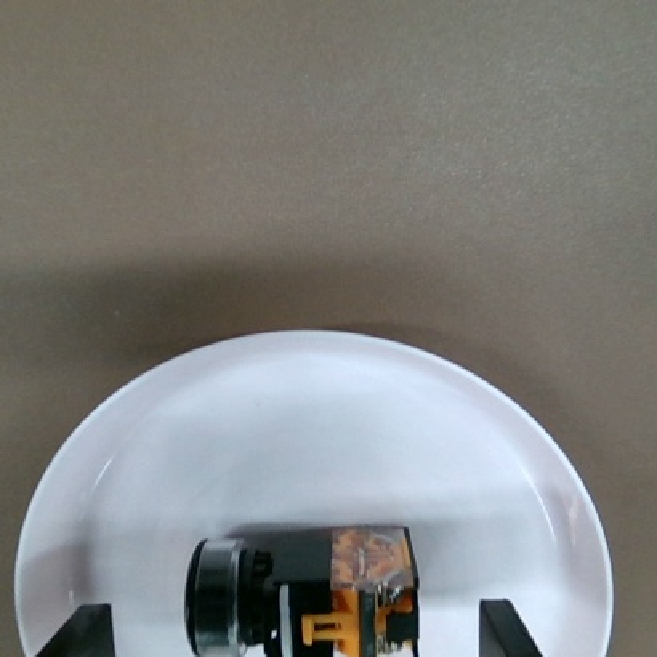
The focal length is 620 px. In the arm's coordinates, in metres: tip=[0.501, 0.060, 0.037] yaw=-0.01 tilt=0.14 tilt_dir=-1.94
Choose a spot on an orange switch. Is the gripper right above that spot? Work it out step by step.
Orange switch: at (303, 601)
Where the gripper would land: (298, 594)
Offset right in the image ≈ 0.001 m
Offset up in the image ≈ -0.003 m
Image right, in the arm's axes = (cos(yaw), sin(yaw)) = (cos(-0.01), sin(-0.01)) = (1.000, -0.010)
Image up, in the arm's axes = (-sin(yaw), cos(yaw)) = (0.010, 1.000)
Move = offset right × image right + offset up × image up = 0.001 × (1.000, -0.010) + (-0.003) × (0.010, 1.000) = (0.001, -0.003) m
Goal = tip + move = (0.501, 0.060) + (0.001, -0.003) = (0.502, 0.057) m
Distance to move = √(0.001² + (-0.003)²) = 0.003 m
Lined up (within 0.02 m)? 0.003 < 0.02, so yes
